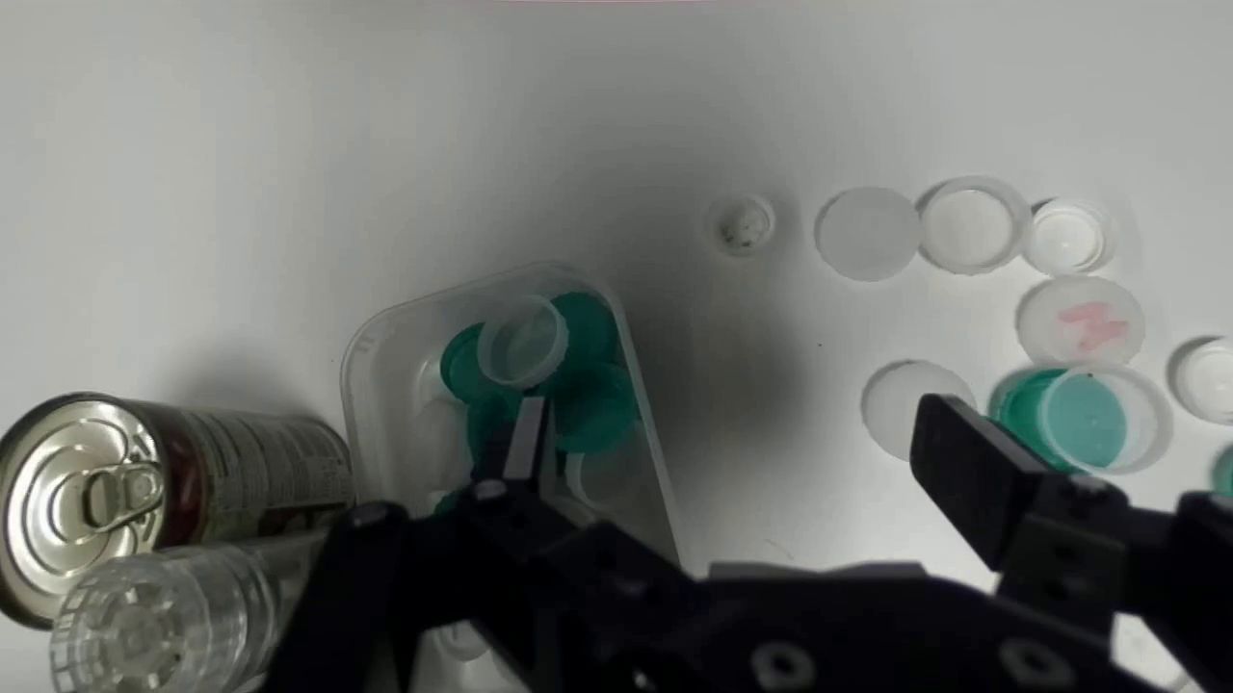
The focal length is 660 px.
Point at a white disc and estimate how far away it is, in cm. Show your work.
Position in the image: (896, 399)
Endpoints: (869, 433), (949, 370)
Apparent size = sqrt((949 - 869)**2 + (433 - 370)**2) = 102 px
Actual size ~ 4.1 cm
Distance from the camera = focal length * actual size / apparent size = 660 * 4.1 / 102 = 26.5 cm
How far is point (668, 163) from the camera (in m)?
0.308
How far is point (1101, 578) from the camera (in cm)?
8.7
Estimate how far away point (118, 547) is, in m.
0.207
